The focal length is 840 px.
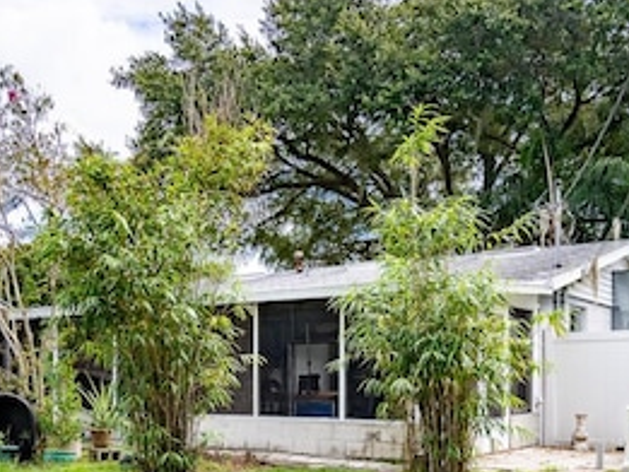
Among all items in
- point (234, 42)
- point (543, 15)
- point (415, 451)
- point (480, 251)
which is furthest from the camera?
point (234, 42)

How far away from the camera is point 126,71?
1958cm

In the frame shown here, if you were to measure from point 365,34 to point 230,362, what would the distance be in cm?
1134

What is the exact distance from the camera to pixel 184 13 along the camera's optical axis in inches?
774

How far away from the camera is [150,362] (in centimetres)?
702

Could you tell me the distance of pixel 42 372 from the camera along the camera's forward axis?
9.57m

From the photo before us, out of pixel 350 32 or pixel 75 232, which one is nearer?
pixel 75 232

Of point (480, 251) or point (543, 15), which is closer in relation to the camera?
point (480, 251)

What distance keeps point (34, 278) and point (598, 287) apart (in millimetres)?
7910

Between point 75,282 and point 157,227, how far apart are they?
84cm

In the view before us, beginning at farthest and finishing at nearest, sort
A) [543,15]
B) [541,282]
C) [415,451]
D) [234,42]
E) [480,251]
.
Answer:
1. [234,42]
2. [543,15]
3. [480,251]
4. [541,282]
5. [415,451]

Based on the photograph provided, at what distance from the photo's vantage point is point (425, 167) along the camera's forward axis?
1958 cm

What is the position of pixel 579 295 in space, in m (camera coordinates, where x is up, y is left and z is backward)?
(-0.76, -3.36, -10.86)

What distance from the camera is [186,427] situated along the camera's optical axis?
715 centimetres

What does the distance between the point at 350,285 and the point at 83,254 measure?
283cm

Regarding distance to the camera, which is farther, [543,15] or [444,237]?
[543,15]

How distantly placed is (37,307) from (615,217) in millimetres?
10205

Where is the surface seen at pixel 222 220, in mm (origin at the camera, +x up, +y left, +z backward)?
(152, 912, -8330)

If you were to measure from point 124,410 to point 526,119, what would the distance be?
1337cm

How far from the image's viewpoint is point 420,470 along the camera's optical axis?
687cm

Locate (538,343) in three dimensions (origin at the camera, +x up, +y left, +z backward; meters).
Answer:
(-1.29, -2.67, -10.19)

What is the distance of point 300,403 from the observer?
9.53 metres

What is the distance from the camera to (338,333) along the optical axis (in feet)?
30.3
